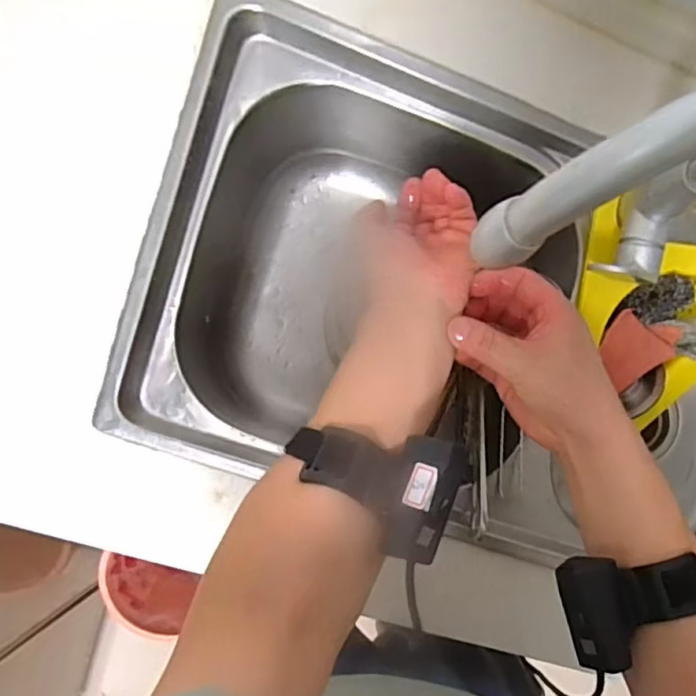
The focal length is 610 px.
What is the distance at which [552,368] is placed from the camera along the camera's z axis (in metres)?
0.368

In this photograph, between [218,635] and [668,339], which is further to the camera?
[668,339]

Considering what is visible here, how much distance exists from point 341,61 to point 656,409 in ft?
1.453

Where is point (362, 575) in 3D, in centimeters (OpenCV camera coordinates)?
(0.9, 13.1, 33.1)

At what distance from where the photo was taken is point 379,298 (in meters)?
0.398

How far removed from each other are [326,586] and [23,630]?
2.788ft

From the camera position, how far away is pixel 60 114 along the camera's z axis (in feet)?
2.059

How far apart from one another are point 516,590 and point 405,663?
5.35 inches

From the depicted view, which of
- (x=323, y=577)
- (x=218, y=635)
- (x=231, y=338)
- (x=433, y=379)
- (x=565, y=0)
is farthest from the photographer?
(x=231, y=338)

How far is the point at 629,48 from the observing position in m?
0.573

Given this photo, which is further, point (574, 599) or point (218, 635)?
point (574, 599)

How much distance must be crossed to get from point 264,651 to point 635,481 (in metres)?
0.239

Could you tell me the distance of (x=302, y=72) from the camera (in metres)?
0.616

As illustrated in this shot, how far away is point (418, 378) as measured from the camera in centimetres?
37.5

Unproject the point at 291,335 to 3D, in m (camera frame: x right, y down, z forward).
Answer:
(-0.061, -0.007, 0.756)

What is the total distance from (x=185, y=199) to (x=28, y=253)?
153 mm

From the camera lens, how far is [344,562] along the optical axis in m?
0.324

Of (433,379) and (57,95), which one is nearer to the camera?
(433,379)

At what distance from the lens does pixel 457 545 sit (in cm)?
55.9

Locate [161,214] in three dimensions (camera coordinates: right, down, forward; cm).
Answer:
(-15.3, -10.5, 58.1)

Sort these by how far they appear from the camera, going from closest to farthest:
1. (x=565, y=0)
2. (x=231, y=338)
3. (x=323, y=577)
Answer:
(x=323, y=577) → (x=565, y=0) → (x=231, y=338)

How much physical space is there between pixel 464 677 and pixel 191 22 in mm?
656

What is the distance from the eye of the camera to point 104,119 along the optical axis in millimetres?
633
